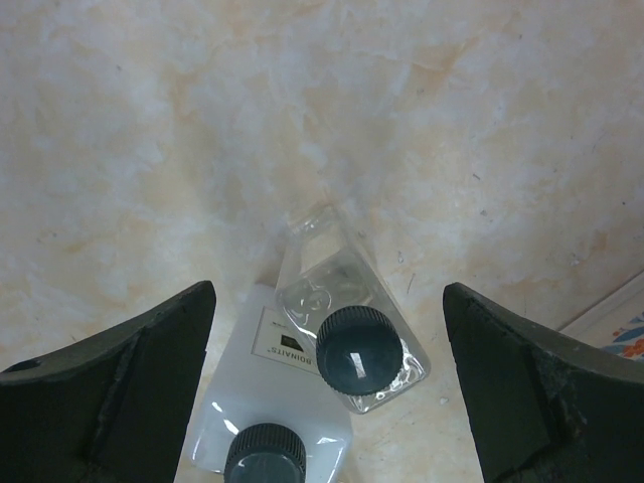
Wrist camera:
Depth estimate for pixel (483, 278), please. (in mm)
339mm
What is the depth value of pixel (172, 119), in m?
0.304m
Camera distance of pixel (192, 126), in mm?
306mm
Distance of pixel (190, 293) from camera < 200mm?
yes
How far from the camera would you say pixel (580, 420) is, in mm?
68mm
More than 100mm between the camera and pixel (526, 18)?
yes
